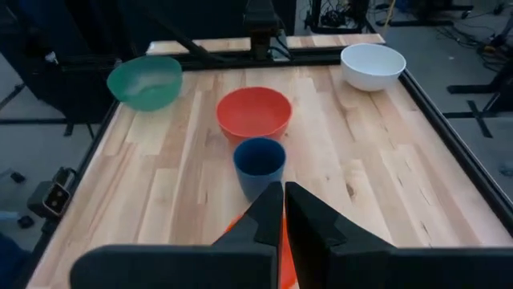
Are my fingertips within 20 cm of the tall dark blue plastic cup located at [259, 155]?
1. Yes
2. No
2
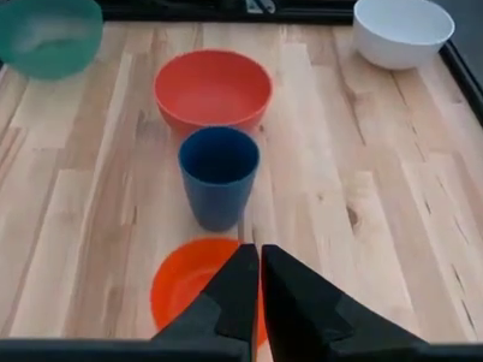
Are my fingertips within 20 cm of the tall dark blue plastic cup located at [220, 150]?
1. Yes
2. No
2
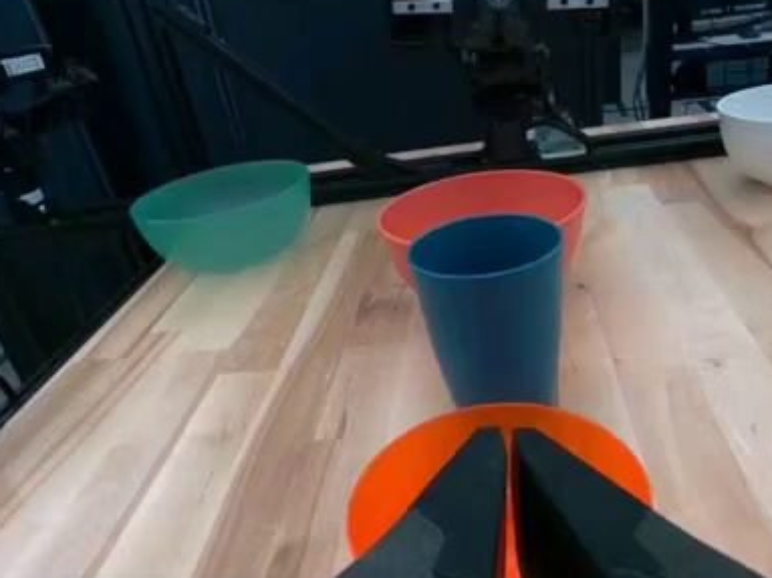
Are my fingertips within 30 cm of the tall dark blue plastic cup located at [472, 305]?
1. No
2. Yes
2
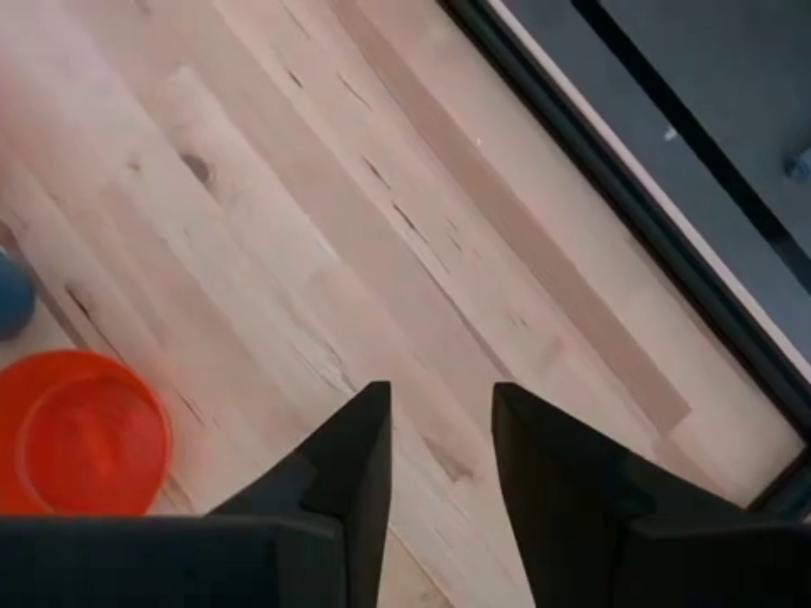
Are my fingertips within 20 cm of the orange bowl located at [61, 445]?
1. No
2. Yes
1
